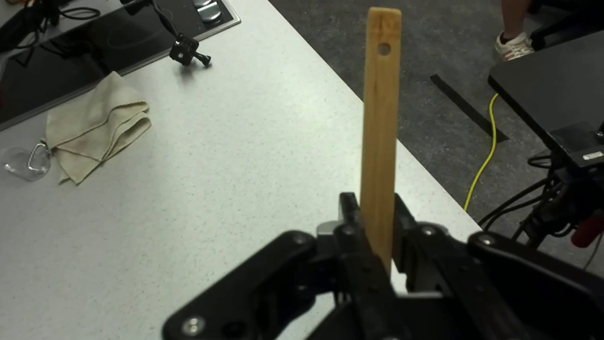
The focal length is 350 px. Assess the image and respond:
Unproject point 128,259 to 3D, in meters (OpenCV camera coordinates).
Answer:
(-0.189, 0.096, 0.375)

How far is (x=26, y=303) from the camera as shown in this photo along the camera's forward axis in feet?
1.221

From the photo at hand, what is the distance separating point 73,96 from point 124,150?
0.222 metres

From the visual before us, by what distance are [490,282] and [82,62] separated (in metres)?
0.808

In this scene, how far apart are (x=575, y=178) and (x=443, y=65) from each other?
1.585 m

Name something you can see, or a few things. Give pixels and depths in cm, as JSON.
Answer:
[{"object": "small black mount", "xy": [184, 51], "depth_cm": 55.0}]

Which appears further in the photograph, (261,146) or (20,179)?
(20,179)

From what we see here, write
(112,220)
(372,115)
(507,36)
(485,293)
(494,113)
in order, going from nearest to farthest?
(485,293) → (372,115) → (112,220) → (494,113) → (507,36)

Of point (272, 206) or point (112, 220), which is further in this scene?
point (112, 220)

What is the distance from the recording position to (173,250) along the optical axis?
0.368 meters

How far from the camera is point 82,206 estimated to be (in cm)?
44.1

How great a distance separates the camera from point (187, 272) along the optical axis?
34.8 cm

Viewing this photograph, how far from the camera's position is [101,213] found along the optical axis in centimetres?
42.7

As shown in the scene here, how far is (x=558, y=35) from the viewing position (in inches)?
66.27

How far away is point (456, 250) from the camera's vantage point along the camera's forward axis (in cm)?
11.2

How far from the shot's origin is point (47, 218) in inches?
17.46

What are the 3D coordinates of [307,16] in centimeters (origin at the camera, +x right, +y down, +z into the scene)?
(3.2, -103.1, 231.7)
